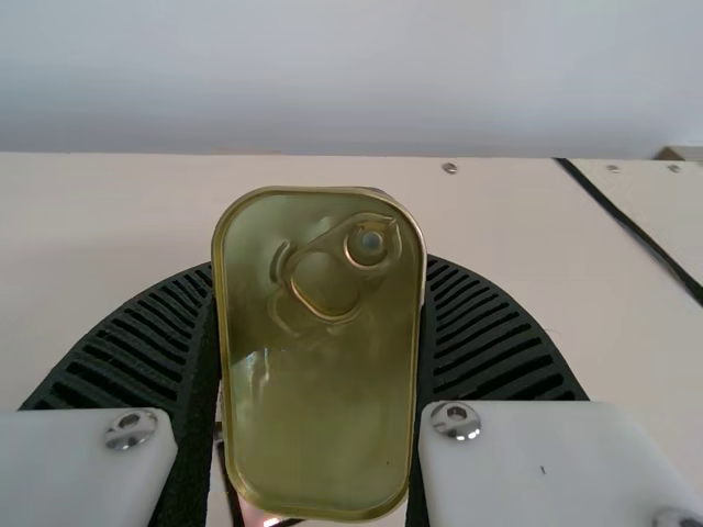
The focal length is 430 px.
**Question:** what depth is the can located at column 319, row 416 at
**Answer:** 112 millimetres

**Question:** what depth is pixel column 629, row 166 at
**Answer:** 535 millimetres

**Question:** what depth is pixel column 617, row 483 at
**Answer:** 58 millimetres

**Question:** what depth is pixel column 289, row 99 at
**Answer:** 356 millimetres

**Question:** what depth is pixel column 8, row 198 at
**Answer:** 243 millimetres

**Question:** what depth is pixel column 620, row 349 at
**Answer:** 309 millimetres

